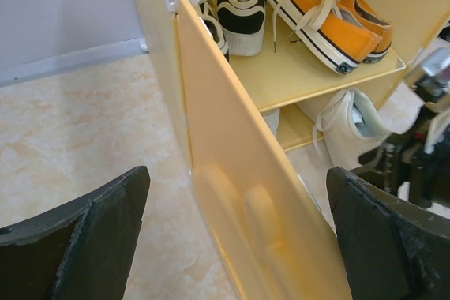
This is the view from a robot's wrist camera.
The off-white sneaker at (348, 121) within 21 centimetres of the fingers' ends? Write 1 for yes and 0 for no.
Answer: 0
